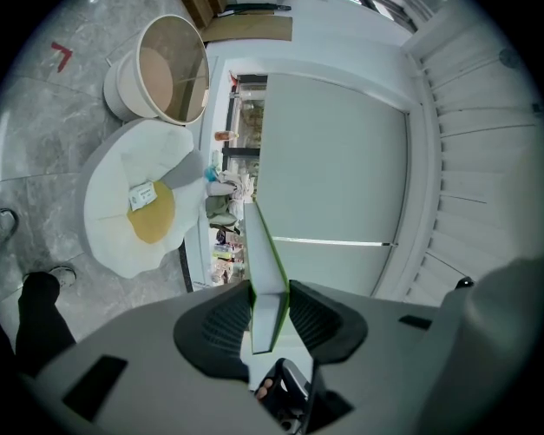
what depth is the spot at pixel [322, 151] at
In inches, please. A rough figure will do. 46 in
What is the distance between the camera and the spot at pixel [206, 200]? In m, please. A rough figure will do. 1.03 m
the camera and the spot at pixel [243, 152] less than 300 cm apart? Yes
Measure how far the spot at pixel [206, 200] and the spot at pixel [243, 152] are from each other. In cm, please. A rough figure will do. 59 cm
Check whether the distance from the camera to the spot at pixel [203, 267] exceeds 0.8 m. Yes
